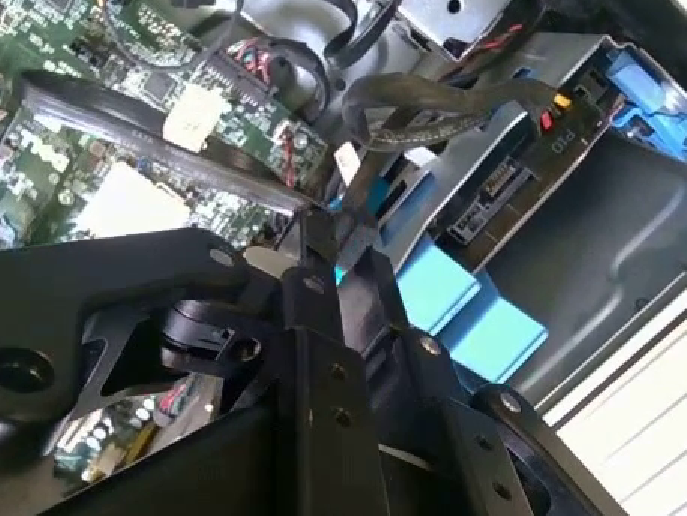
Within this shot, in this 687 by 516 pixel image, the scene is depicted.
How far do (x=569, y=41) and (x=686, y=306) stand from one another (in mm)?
86

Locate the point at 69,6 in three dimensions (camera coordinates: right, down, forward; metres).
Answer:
(-0.128, -0.117, 0.275)

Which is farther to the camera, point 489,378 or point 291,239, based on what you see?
point 489,378

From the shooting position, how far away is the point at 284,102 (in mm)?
299

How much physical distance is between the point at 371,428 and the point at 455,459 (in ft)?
0.04

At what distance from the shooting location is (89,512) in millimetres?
59

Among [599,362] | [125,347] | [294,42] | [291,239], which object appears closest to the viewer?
[125,347]

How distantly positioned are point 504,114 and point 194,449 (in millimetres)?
151

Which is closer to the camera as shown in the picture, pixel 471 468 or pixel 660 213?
pixel 471 468

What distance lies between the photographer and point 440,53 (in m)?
0.23

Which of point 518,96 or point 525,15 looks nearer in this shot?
point 518,96

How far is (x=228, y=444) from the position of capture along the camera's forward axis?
77mm

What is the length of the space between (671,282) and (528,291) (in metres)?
0.06

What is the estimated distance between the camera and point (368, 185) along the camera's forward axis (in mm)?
207

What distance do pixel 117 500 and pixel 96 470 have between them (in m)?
0.33

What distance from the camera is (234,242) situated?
0.32m

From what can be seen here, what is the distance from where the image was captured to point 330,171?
1.013ft

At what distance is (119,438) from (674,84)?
1.106ft

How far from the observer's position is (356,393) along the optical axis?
0.09 metres

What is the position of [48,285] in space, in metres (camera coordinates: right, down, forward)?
(-0.040, 0.004, 0.079)

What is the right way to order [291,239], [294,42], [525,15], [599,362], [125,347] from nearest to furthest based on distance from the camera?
1. [125,347]
2. [291,239]
3. [599,362]
4. [525,15]
5. [294,42]

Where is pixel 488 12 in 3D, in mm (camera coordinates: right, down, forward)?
(50, -85, 211)

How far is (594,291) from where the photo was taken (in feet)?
0.71
